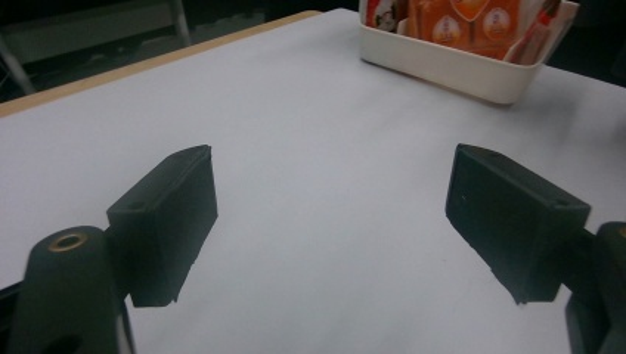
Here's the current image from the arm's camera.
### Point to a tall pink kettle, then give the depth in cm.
I can't see the tall pink kettle here.

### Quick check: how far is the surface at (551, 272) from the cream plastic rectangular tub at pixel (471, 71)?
That's roughly 34.7 centimeters.

